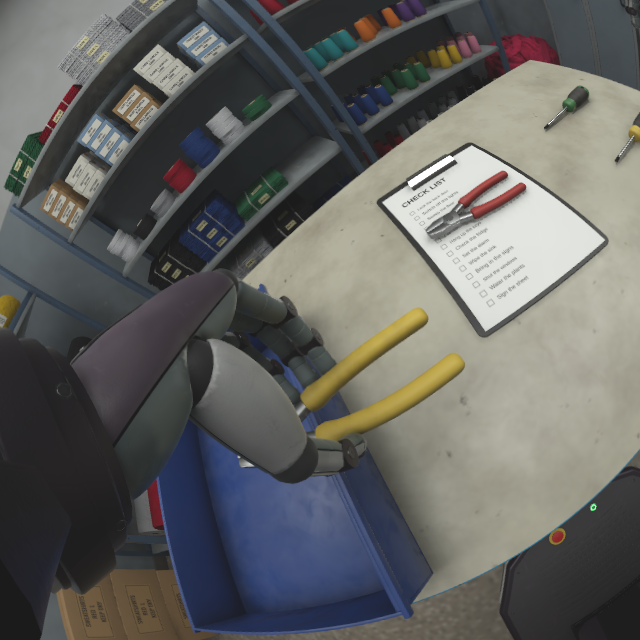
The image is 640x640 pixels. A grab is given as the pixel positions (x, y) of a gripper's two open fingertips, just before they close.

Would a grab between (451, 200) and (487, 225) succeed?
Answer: Yes

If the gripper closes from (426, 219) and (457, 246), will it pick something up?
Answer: No

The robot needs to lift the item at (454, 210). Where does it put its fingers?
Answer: [[464, 192], [498, 217]]

